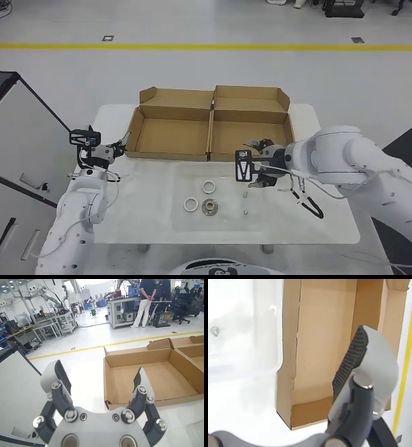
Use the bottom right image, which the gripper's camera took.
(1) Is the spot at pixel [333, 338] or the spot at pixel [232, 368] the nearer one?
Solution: Closer: the spot at pixel [232, 368]
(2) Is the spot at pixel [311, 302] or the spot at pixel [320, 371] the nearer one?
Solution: Closer: the spot at pixel [311, 302]
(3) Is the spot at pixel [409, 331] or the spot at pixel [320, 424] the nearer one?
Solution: Closer: the spot at pixel [320, 424]
